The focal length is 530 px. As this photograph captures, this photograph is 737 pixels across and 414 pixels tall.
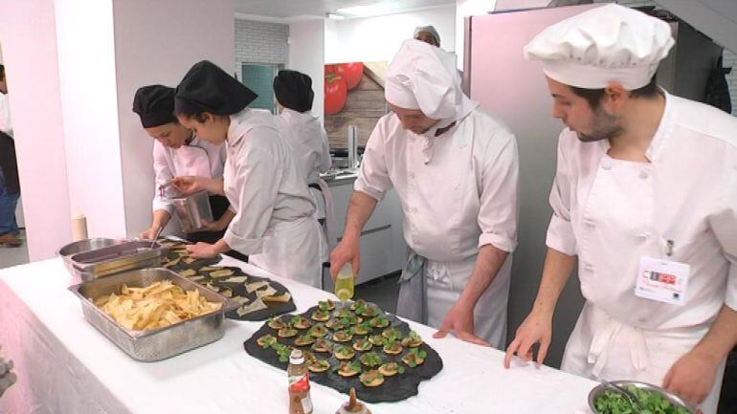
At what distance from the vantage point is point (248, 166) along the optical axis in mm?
2027

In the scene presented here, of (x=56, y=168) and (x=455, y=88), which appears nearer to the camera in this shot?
(x=455, y=88)

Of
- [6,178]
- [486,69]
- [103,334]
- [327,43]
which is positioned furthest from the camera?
[327,43]

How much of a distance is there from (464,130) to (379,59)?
6694 millimetres

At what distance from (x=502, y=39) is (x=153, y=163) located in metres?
1.80

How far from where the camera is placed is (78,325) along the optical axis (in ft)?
5.34

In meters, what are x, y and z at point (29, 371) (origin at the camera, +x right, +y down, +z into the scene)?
(-1.15, 0.56, 1.80)

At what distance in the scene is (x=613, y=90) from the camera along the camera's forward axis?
1.18 meters

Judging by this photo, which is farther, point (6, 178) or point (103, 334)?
point (6, 178)

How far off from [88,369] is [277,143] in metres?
1.08

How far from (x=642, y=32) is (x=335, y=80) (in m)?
7.42

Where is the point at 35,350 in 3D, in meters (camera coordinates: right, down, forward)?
(-1.08, 0.47, 1.72)

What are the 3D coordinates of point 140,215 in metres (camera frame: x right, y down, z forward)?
(-1.19, 0.04, 2.76)

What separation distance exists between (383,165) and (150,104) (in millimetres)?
1041

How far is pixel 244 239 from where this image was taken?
209 centimetres

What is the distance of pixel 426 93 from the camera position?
64.1 inches

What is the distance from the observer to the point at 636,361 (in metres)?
1.30

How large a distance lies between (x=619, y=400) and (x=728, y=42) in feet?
5.15

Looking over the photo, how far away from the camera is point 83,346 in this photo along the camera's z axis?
1484 mm

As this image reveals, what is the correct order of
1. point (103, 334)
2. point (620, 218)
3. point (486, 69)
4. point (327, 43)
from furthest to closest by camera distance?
point (327, 43)
point (486, 69)
point (103, 334)
point (620, 218)

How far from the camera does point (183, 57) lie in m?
2.76

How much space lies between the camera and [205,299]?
1621 mm

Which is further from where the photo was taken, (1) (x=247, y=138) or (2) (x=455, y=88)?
(1) (x=247, y=138)
